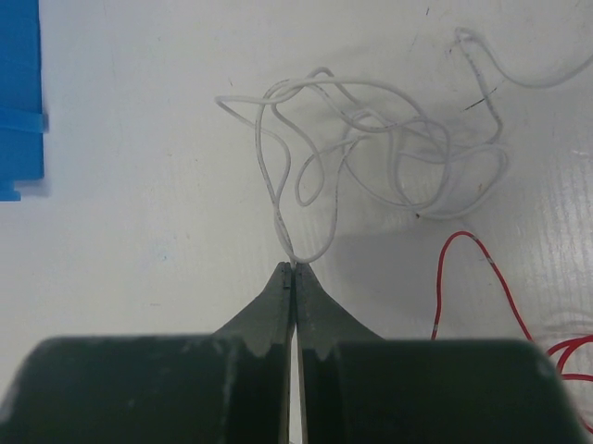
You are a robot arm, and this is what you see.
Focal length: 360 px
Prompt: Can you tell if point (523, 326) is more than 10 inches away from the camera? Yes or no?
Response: No.

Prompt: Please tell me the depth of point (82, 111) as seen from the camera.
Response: 11.1 inches.

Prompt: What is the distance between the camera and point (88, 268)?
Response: 11.6 inches.

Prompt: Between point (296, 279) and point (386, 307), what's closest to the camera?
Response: Point (296, 279).

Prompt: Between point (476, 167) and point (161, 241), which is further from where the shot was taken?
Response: Point (161, 241).

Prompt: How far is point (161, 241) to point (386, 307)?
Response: 6.3 inches.

